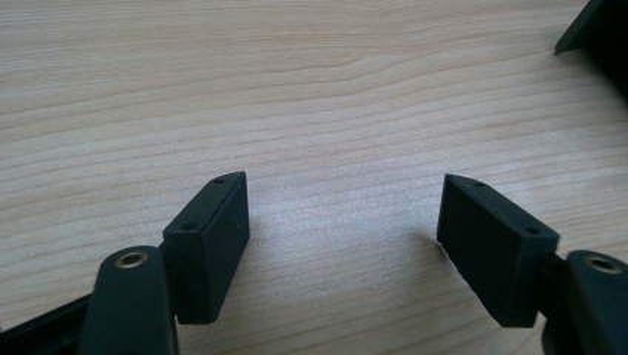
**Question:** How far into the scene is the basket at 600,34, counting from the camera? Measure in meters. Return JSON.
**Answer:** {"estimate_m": 0.156}

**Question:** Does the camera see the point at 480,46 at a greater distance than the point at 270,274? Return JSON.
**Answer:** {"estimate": true}

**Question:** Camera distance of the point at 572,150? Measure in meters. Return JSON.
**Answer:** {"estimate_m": 0.132}

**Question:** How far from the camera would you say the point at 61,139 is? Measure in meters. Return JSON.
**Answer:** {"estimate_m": 0.126}

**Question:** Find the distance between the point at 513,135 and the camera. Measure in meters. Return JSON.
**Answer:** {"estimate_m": 0.135}

